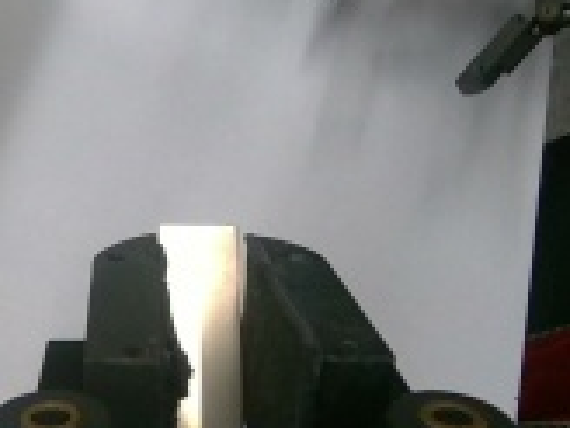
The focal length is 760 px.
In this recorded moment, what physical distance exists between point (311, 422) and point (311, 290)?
19 mm

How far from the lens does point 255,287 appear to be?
0.099 meters

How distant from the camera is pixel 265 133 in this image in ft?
1.418

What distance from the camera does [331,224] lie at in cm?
42.2

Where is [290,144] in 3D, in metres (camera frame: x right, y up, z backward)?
(0.001, 0.038, -0.434)

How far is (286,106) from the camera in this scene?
44.3 cm

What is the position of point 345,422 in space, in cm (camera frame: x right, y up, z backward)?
(0.6, -2.2, -8.1)

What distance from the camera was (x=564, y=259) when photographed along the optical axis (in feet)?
1.523

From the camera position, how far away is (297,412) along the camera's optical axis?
0.082 meters

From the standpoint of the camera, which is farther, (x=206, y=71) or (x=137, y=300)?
(x=206, y=71)

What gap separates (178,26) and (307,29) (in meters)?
0.077

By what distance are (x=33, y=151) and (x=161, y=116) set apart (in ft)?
0.242

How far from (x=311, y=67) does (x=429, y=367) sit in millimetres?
181

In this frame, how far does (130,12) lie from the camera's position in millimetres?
435

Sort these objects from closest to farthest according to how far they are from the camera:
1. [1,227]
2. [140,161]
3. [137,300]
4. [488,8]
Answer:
[137,300]
[1,227]
[140,161]
[488,8]

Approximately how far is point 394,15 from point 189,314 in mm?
419

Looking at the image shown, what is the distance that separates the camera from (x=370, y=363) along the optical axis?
8.0 cm

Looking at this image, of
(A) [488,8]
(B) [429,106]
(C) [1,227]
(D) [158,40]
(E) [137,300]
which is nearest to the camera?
(E) [137,300]

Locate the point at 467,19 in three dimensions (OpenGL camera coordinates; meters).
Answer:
(0.107, 0.117, -0.508)

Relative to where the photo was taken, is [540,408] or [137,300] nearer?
[137,300]

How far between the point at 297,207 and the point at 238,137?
0.050 m

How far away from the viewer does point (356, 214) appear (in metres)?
0.429

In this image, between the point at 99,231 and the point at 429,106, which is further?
the point at 429,106
